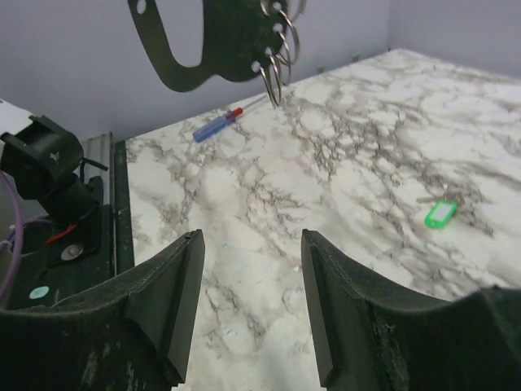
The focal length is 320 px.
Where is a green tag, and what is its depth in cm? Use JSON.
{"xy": [444, 209], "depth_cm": 37.1}
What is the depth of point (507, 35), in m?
0.57
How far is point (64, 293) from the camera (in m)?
0.38
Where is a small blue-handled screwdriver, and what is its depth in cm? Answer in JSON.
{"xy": [216, 125], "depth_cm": 62.9}
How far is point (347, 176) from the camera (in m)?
0.46
